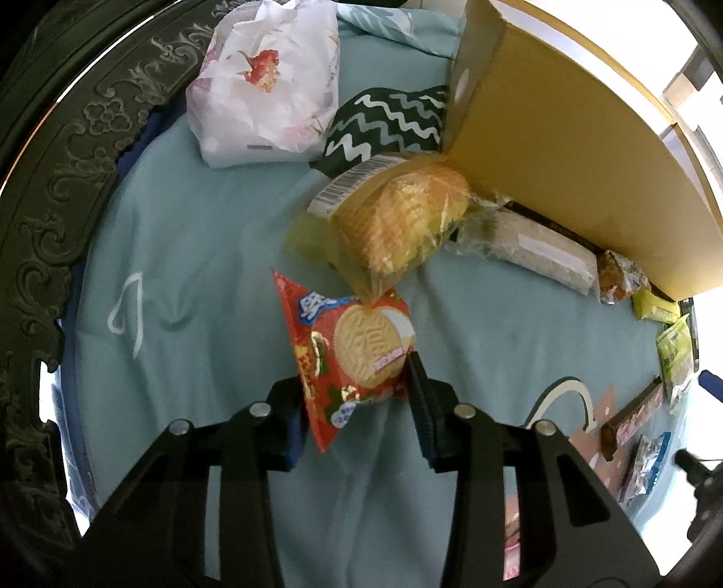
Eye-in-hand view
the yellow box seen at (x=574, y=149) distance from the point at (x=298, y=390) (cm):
16.6
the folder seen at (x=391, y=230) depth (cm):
no folder in view
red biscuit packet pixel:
(x=350, y=358)
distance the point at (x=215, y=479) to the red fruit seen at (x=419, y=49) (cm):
not visible
